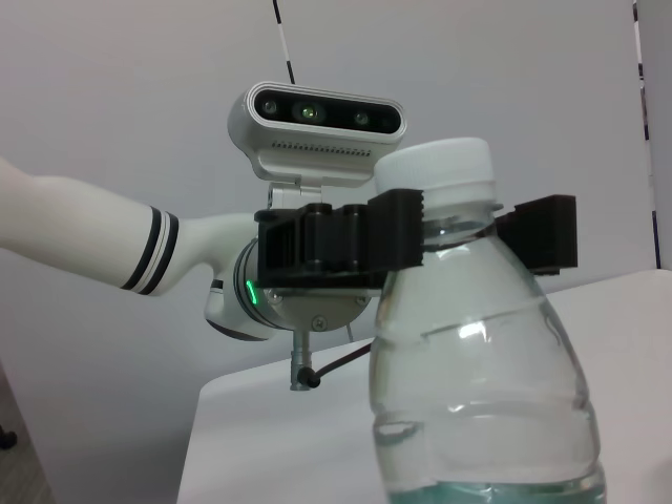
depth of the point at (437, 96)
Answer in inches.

Estimated at 29.1 in.

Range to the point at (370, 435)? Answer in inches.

The camera is 22.7 in from the point at (370, 435).

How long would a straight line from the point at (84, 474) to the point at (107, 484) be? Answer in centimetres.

I get 3.1 cm.

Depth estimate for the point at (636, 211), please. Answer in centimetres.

That's 79.6 cm.

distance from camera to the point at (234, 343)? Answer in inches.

30.4 in or so.

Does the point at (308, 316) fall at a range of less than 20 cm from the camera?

no

